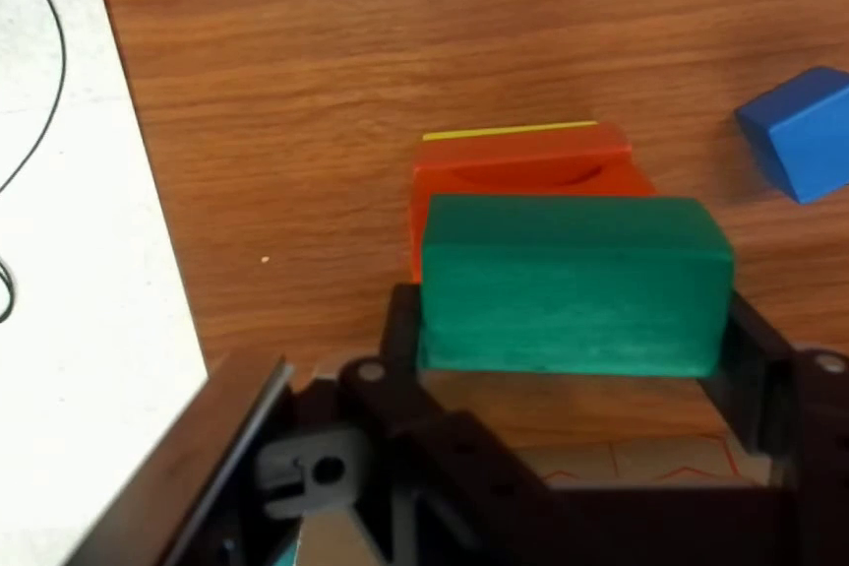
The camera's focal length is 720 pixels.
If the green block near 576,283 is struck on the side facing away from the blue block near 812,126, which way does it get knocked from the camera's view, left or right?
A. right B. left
A.
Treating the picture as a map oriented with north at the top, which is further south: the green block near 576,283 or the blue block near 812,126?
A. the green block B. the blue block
A.
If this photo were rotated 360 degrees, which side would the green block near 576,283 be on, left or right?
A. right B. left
A.
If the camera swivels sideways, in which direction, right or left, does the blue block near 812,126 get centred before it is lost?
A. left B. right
B.
